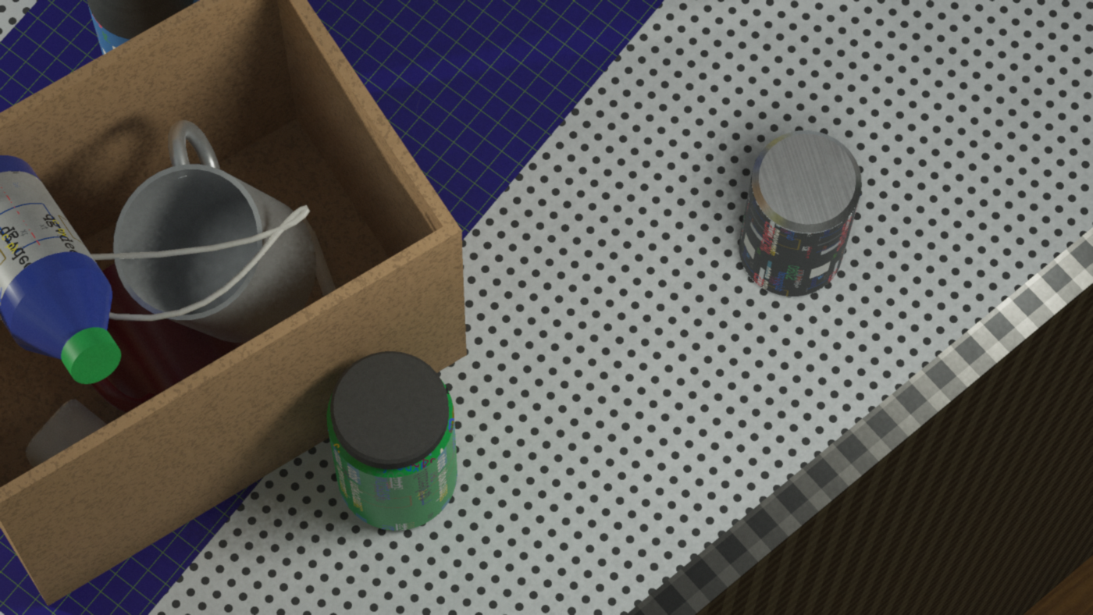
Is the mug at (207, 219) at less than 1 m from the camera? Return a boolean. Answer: False
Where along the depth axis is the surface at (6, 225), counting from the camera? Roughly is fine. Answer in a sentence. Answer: The photo places the surface at (6, 225) at a depth of 1.8 m.
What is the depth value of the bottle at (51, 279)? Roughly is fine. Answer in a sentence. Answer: Seen from the camera, the bottle at (51, 279) lies at a depth of 1.8 m.
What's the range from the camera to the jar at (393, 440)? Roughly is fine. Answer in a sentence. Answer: Looking through the camera, the jar at (393, 440) is about 1.8 m away.
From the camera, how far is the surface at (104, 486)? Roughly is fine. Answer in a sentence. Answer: The camera sees the surface at (104, 486) at a depth of 1.8 m.
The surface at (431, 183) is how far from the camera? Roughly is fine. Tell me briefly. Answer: The surface at (431, 183) sits 2.0 m from the camera.
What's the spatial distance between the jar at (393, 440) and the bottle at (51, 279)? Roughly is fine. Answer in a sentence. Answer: A string stretched from the jar at (393, 440) to the bottle at (51, 279) would measure 0.2 m.
